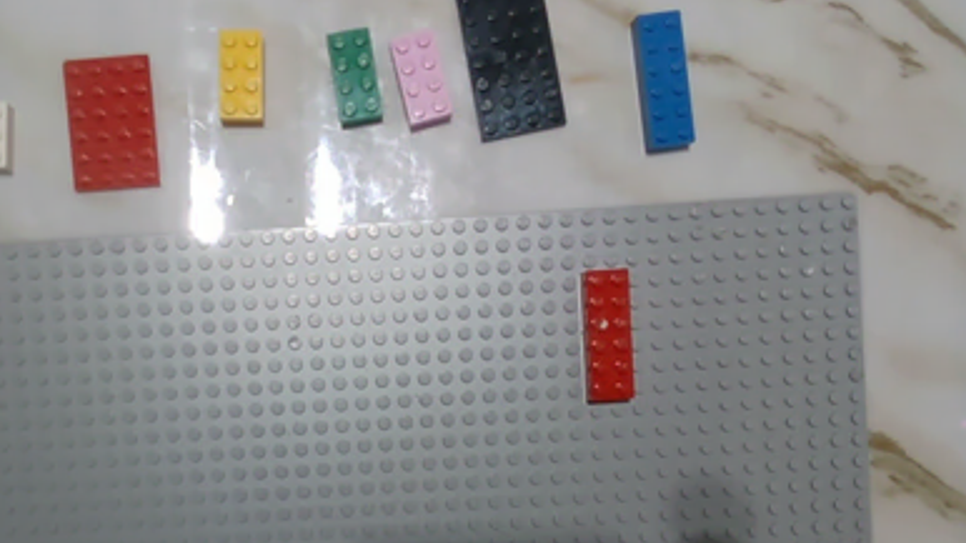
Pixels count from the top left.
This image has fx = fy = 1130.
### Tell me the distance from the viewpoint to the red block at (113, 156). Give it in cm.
I'd say 42.2 cm.

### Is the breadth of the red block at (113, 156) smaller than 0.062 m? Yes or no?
yes

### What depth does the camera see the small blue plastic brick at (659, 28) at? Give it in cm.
41.7 cm or so.

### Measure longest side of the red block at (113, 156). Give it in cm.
Somewhere around 4.9 cm.

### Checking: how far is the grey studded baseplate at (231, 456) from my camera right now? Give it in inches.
Its depth is about 16.8 in.

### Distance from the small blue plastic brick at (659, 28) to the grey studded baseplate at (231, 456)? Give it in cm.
Somewhere around 22.3 cm.

